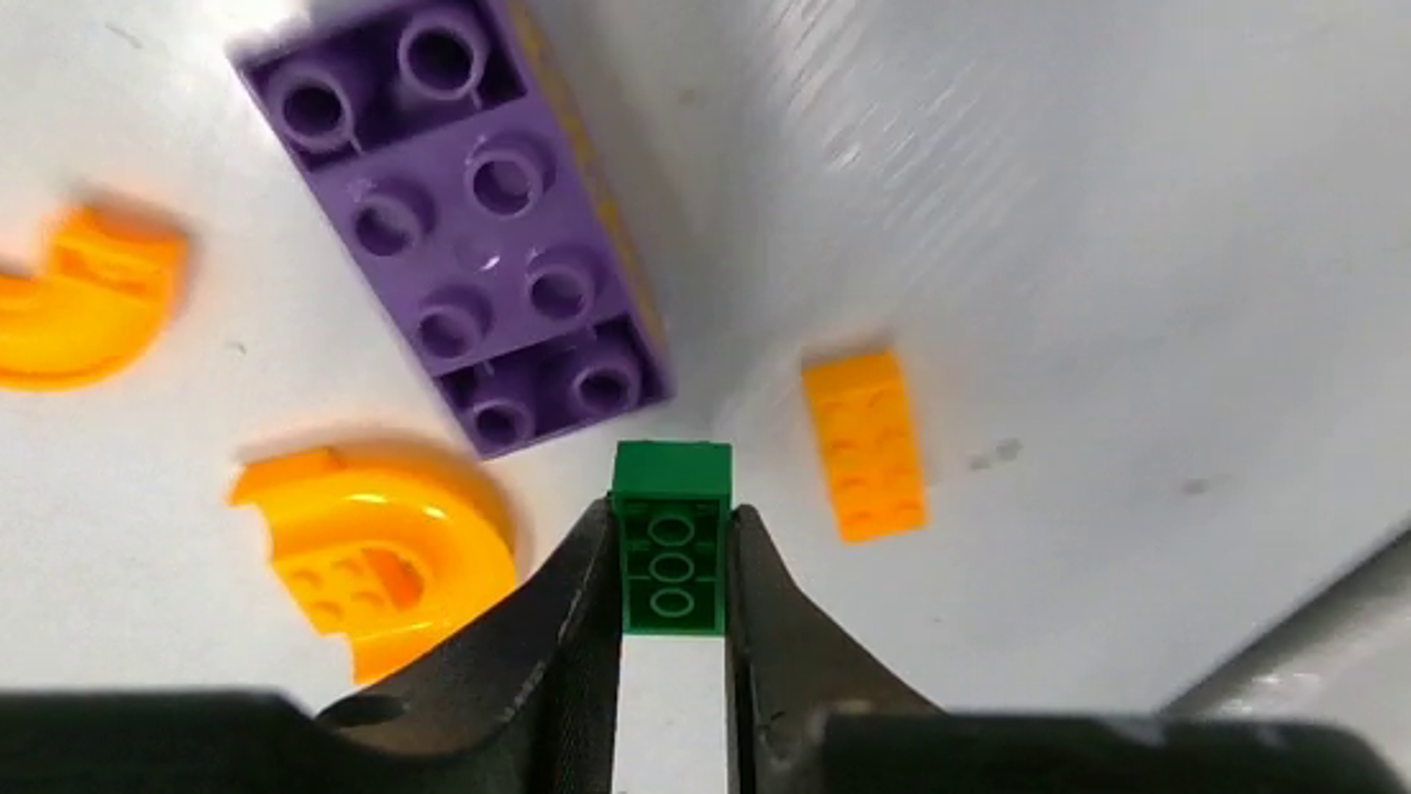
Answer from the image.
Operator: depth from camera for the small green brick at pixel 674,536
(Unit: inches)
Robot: 5.4 inches, roughly.
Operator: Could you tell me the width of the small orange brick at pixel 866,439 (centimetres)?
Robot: About 1.7 centimetres.
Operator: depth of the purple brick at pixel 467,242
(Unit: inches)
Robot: Depth: 5.0 inches.
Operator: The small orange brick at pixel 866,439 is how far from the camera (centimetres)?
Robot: Its depth is about 16.4 centimetres.
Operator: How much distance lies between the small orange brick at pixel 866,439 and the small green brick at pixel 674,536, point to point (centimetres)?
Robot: About 4.3 centimetres apart.
